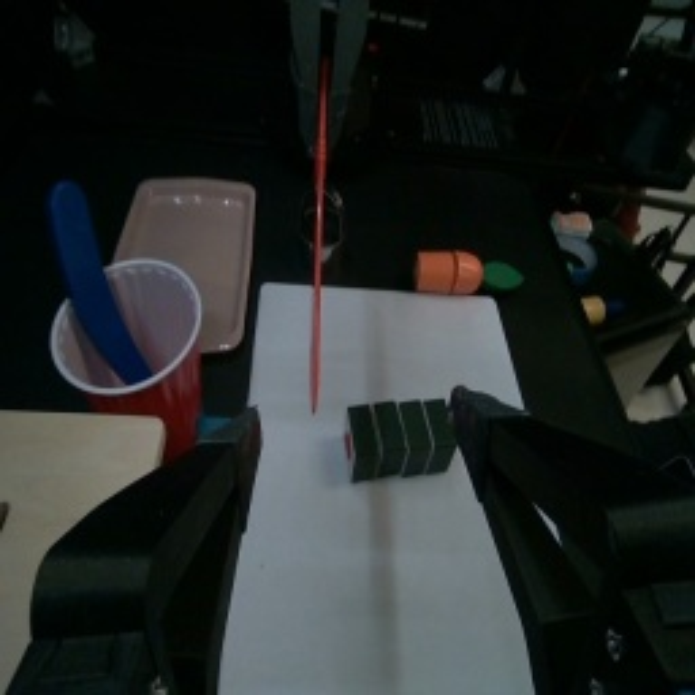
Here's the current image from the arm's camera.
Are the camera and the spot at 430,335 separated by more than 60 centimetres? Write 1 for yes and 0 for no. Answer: 0
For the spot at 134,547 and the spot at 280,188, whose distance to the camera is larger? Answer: spot at 280,188
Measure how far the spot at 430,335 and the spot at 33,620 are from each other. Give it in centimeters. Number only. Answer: 38.6
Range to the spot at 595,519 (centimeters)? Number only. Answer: 7.7
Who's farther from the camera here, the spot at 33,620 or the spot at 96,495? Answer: spot at 96,495
